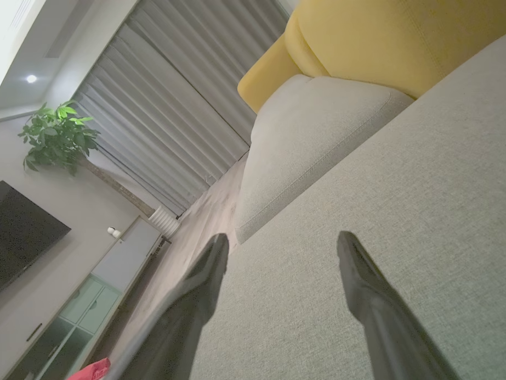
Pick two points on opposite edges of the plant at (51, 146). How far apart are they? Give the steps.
True size ≈ 80.4 cm
Edges: (32, 170), (78, 114)
Size in pixels = sqrt((78 - 32)^2 + (170 - 114)^2) = 72 px
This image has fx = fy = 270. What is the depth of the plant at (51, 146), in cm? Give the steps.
Distance = focal length * true size / size in pixels = 270 * 80.4 / 72 = 301.5 cm
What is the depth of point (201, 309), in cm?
8.1
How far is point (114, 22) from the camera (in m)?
3.04
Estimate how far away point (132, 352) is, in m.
0.06
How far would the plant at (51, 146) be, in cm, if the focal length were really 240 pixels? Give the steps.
Distance = focal length * true size / size in pixels = 240 * 80.4 / 72 = 268.0 cm
